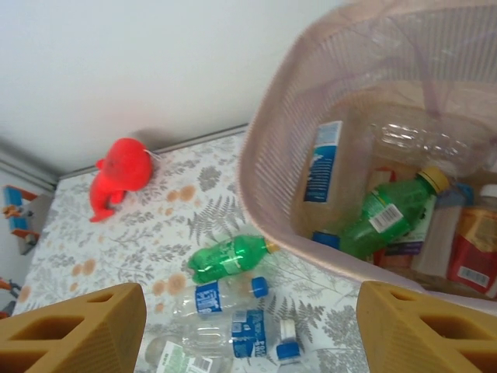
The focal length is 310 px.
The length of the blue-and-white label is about 90mm.
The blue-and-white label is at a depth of 322mm.
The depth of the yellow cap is 331mm.
